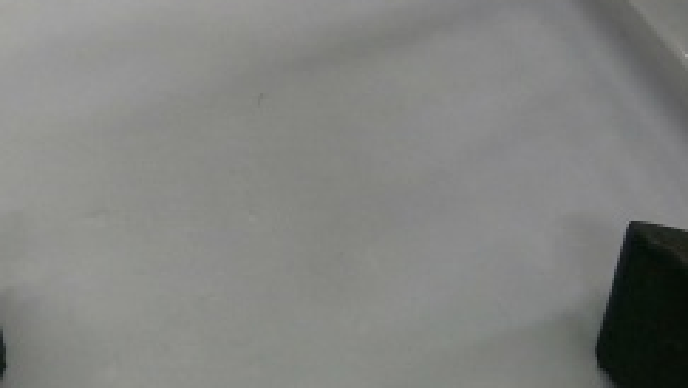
Depth-wise, how much farther is point <338, 140> than point <576, 380>? -> 0.039 meters
How far off is the pale table cover near <227, 126> from point <193, 278>? -> 0.039 meters
Could you work out the distance between point <338, 140> and point <434, 352>? -> 0.053 meters
Could you estimate how far the pale table cover near <227, 126> is from the camera? -> 0.144 meters
What distance separates point <460, 344> from point <199, 256>? -> 0.057 meters
Please tell me the depth of point <202, 222> as seen from the camera. -> 0.132 meters
